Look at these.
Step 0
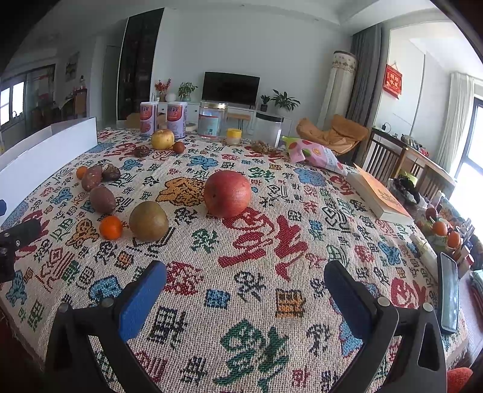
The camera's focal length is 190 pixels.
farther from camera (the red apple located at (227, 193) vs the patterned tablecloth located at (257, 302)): red apple
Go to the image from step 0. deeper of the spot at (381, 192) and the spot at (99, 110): spot at (99, 110)
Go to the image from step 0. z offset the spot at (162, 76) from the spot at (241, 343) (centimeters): 221.7
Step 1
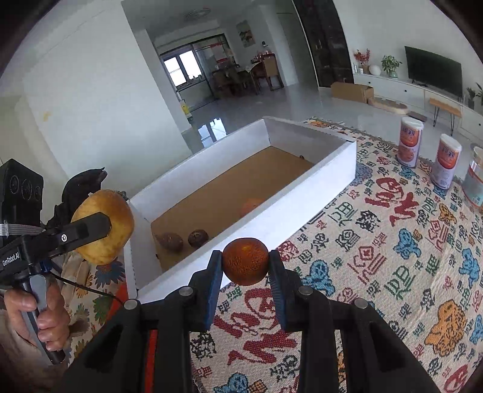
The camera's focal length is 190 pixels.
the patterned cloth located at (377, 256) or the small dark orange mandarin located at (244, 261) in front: small dark orange mandarin
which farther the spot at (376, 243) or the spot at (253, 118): spot at (253, 118)
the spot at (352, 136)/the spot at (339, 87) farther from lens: spot at (339, 87)
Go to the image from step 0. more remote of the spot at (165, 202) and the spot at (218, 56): spot at (218, 56)
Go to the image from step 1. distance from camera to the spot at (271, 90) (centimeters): 361.4
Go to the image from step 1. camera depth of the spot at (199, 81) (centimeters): 437.9
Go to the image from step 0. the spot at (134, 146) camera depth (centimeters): 46.0
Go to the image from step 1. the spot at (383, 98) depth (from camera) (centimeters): 174.7
